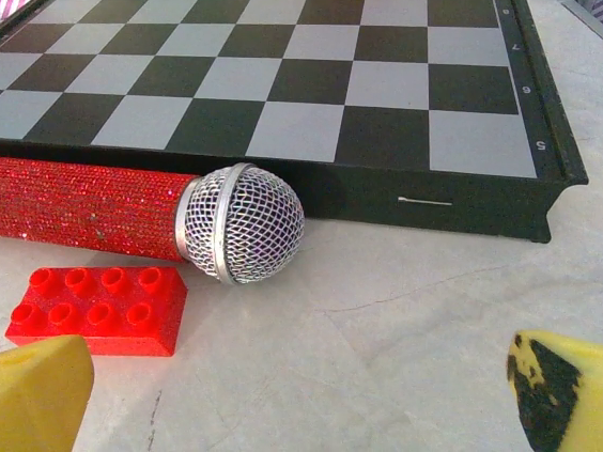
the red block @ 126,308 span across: 0.03 metres
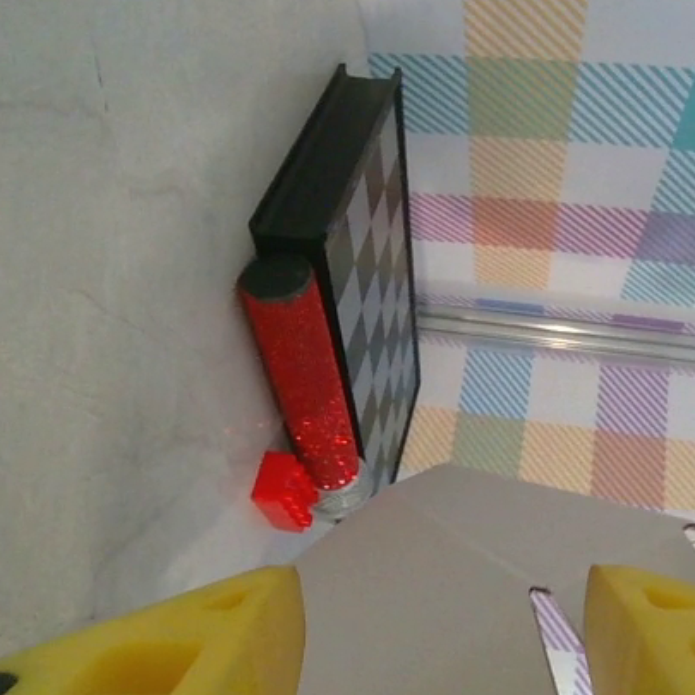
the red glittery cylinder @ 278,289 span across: 0.04 metres
